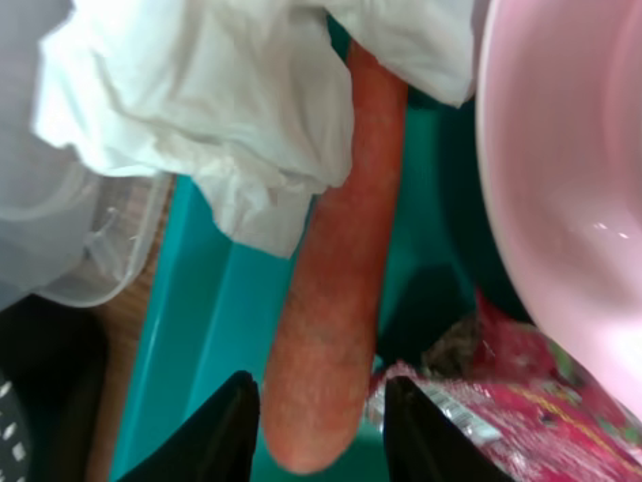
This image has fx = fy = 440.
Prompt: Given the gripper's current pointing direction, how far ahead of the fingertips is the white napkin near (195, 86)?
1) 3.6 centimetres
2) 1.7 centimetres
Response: 2) 1.7 centimetres

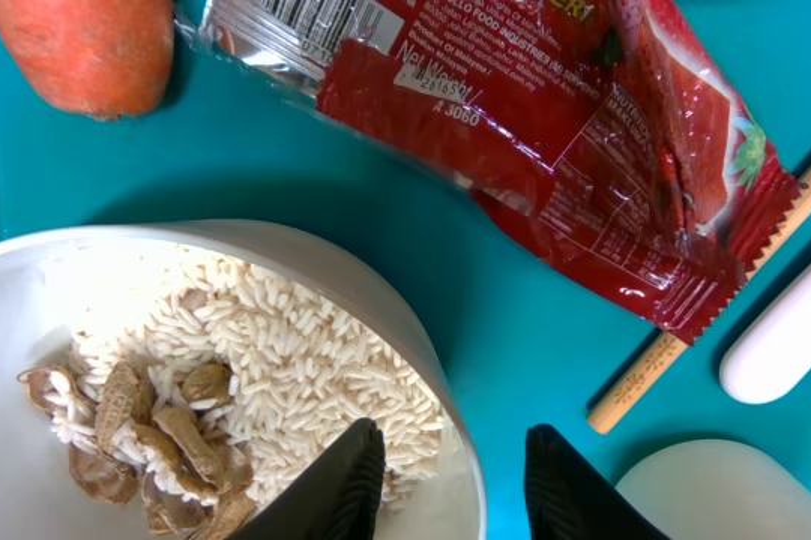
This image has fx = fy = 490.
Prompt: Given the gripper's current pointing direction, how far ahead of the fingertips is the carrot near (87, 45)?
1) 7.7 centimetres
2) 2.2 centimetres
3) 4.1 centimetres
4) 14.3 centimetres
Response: 2) 2.2 centimetres

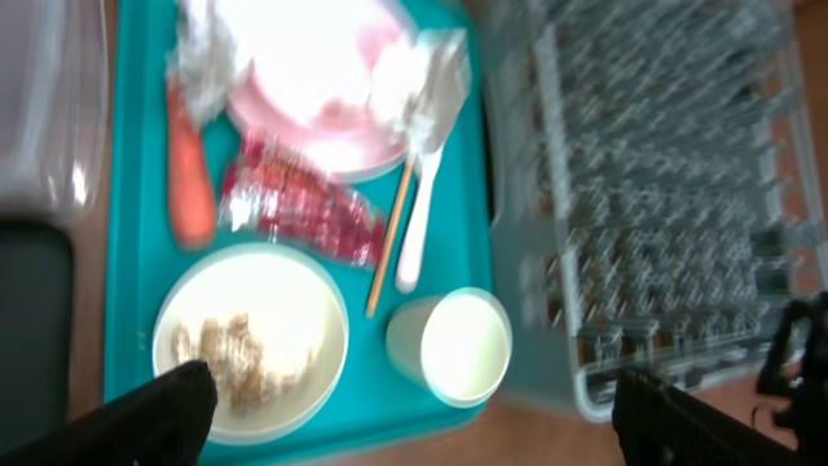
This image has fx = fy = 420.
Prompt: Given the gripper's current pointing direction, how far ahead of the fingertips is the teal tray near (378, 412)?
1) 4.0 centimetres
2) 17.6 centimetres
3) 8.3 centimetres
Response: 2) 17.6 centimetres

